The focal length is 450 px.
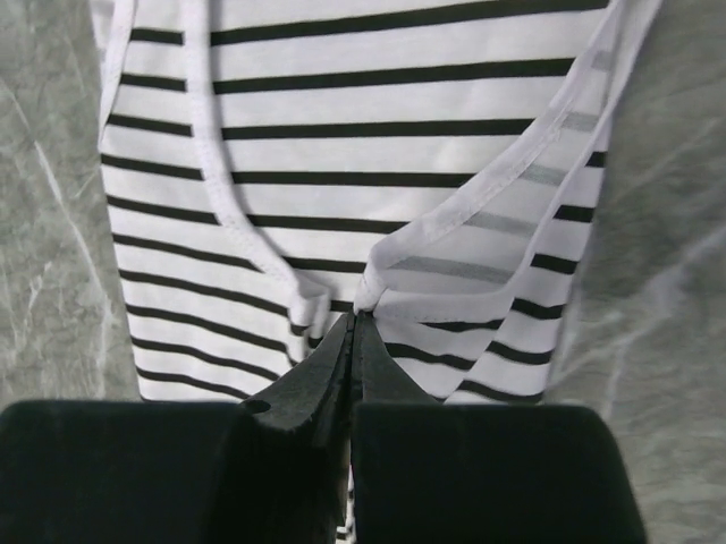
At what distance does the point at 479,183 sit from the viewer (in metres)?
0.157

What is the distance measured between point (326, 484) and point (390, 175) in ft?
0.408

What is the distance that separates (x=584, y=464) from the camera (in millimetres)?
31

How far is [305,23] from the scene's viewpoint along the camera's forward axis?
0.160m

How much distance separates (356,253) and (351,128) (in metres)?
0.048

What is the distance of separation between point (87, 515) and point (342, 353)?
0.257 ft

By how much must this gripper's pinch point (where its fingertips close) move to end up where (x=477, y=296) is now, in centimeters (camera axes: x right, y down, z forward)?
(4.5, -0.8, 2.2)

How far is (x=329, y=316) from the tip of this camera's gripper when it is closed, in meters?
0.047

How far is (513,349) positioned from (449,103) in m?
0.096

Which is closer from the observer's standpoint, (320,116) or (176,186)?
(320,116)

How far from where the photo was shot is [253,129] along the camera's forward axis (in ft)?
0.587

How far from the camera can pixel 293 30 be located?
0.162 meters

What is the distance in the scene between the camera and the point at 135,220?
21.2 cm

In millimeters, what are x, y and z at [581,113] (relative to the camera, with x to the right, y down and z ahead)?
(67, -50, 142)

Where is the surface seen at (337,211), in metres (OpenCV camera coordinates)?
(-0.014, -0.023, 0.179)

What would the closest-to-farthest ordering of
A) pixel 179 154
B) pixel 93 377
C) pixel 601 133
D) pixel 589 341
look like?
pixel 601 133 → pixel 589 341 → pixel 179 154 → pixel 93 377

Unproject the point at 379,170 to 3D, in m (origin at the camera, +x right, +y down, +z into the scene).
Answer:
(0.003, -0.037, 0.168)

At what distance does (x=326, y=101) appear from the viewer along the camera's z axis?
0.546 feet

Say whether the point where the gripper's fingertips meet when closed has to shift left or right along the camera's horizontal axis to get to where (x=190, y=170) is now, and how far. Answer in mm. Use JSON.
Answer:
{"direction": "left", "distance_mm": 74}

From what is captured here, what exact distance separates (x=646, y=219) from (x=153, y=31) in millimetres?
200

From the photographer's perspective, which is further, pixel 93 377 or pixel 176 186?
pixel 93 377

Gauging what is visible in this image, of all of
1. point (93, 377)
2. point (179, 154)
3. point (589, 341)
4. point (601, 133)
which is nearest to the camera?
point (601, 133)

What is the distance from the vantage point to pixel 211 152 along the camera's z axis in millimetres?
186

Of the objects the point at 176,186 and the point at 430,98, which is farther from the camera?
the point at 176,186

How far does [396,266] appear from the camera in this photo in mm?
173

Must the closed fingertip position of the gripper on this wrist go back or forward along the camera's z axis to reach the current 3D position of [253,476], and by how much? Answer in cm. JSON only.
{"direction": "back", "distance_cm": 11.0}

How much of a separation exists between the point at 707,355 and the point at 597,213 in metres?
0.064
